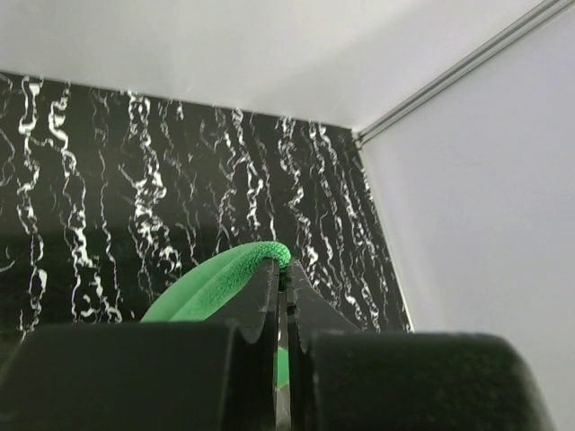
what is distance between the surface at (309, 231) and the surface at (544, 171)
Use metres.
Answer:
approx. 0.50 m
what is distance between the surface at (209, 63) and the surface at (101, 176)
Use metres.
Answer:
approx. 0.28 m
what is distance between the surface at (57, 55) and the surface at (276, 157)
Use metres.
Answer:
approx. 0.45 m
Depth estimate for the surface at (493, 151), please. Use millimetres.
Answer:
approx. 779 mm
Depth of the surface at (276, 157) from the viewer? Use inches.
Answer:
approx. 32 in
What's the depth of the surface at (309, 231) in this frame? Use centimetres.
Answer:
approx. 80 cm
